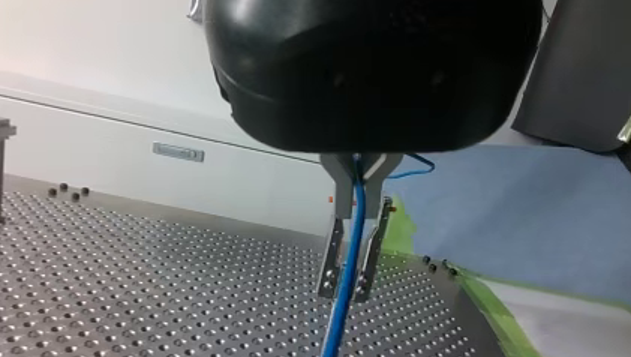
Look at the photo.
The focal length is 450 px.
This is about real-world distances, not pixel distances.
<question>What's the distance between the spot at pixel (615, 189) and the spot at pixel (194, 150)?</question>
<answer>96.0 cm</answer>
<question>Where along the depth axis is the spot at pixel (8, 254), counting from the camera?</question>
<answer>43.0 cm</answer>
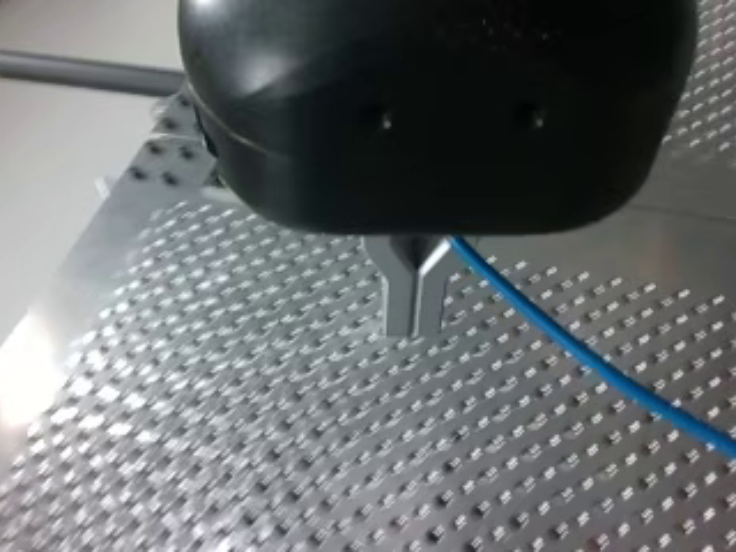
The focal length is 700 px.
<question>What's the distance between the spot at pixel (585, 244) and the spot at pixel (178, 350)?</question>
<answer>27.9 cm</answer>
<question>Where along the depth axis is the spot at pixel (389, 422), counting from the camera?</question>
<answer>40.8 cm</answer>
